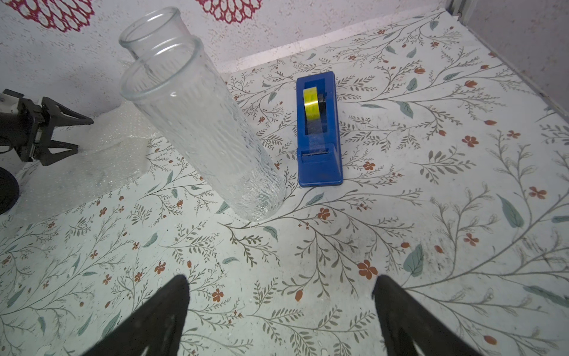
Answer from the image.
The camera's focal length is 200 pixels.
The approach-axis offset between the TCP and the yellow tape roll is 221 mm.
The Euclidean distance from the gripper fingertips to the floral table cover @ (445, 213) is 226 mm.
Before approaching the yellow tape roll, the arm must first move 36 mm right and 60 mm up.
